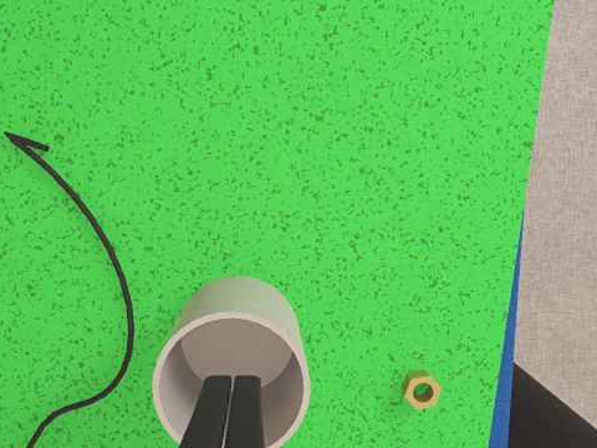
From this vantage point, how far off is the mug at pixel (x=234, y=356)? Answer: 32.9 centimetres.
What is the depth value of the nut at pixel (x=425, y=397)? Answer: 33.8 centimetres.
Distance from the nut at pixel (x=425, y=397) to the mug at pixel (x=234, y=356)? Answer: 11.8 centimetres.
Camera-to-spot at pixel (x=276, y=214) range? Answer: 32.4 centimetres.
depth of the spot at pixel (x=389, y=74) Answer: 31.9 centimetres.
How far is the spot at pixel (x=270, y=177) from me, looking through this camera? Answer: 32.1 centimetres.
